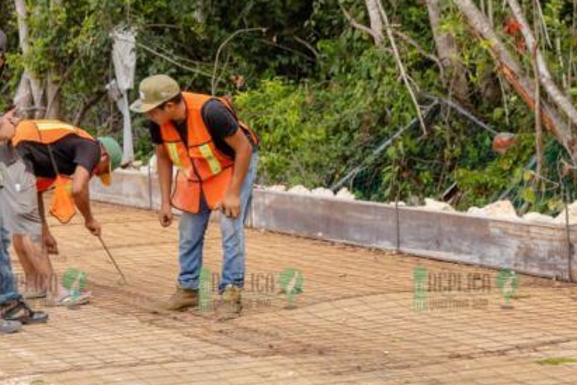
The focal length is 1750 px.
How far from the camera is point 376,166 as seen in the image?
17332 millimetres

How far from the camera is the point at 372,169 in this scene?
17.3m

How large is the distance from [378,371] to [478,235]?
3.92 m

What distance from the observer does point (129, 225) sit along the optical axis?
16.7 meters

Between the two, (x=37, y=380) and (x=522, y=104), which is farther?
(x=522, y=104)

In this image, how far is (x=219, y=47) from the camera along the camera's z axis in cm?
2116

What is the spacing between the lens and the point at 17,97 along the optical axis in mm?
23113

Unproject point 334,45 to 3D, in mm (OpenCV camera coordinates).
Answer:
(528, -1661, 19961)

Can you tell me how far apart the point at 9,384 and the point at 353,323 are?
2556 millimetres

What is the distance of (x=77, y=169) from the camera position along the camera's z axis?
11.0 meters

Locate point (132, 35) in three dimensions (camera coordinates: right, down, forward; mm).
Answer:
(-1842, -1849, 20963)

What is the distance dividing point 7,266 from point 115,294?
1.60m

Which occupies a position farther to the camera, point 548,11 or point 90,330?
point 548,11

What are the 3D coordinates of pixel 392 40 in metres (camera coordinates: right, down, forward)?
(0.96, -1.41, 16.30)

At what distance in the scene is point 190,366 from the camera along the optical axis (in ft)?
31.5

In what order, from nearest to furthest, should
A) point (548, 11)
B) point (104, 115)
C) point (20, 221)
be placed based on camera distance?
1. point (20, 221)
2. point (548, 11)
3. point (104, 115)

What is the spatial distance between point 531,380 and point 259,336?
2061mm

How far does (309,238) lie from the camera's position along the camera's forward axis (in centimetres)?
1529

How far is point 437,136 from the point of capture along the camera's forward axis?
666 inches

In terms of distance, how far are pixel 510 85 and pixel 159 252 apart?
3462mm

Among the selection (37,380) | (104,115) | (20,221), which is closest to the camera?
(37,380)

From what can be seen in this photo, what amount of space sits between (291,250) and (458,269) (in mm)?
1942

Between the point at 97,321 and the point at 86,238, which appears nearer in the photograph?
the point at 97,321
